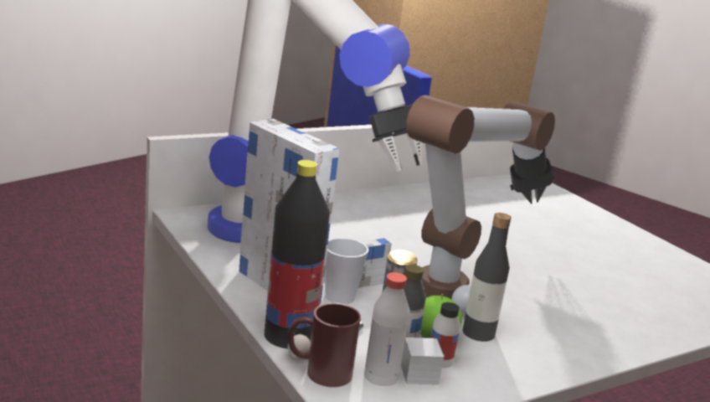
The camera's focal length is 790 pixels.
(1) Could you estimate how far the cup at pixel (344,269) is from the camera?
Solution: 1.43 m
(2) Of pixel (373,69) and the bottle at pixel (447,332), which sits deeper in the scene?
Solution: Pixel (373,69)
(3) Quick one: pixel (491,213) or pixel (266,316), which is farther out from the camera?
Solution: Pixel (491,213)
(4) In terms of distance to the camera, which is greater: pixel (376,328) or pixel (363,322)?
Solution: Pixel (363,322)
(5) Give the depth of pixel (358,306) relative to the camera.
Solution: 1.47 m
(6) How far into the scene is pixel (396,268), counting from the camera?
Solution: 1.37 m
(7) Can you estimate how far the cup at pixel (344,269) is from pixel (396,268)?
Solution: 0.11 m
